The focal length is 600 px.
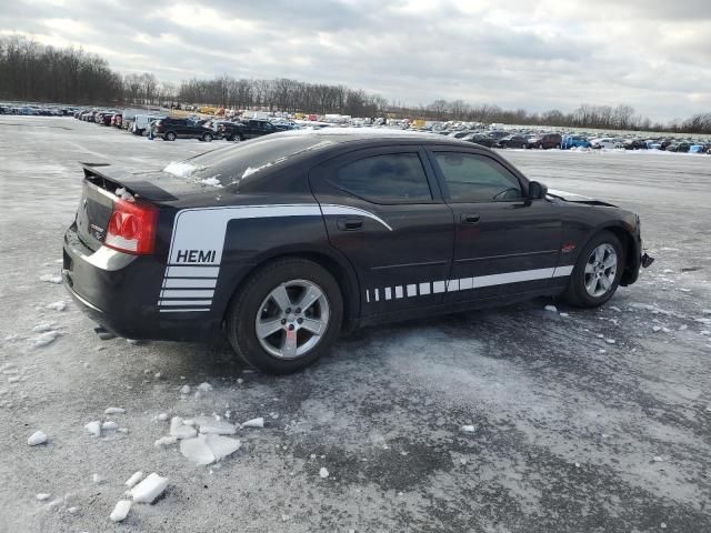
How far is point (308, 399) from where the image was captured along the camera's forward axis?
366cm

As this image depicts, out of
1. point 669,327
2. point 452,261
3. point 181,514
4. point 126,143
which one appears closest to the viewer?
point 181,514

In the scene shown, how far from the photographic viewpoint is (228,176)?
4.04m

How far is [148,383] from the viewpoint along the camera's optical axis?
372 cm

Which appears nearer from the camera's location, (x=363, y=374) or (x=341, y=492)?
(x=341, y=492)

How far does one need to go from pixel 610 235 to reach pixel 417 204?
7.83 ft

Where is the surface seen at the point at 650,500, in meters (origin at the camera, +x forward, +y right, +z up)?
(2.85, 1.40, -1.11)

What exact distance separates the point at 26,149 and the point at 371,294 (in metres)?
23.8

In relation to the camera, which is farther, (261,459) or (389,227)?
(389,227)

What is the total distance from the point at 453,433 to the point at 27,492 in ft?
6.94

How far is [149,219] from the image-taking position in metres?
3.41

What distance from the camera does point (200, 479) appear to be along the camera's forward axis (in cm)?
282

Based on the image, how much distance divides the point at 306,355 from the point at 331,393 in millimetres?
353

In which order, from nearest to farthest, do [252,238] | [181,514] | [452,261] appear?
[181,514], [252,238], [452,261]

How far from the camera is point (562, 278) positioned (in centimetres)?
537

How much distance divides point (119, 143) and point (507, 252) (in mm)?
30239

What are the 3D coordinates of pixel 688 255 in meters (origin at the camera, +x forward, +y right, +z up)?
(8.52, 4.74, 0.15)

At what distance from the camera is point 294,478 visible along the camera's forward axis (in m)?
2.87

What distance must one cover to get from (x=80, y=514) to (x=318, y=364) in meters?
1.90

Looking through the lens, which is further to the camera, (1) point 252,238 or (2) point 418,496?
(1) point 252,238

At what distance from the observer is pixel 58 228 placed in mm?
8234

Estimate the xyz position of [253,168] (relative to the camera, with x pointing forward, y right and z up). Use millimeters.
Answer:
(4031, -684, 662)

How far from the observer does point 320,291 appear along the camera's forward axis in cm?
395
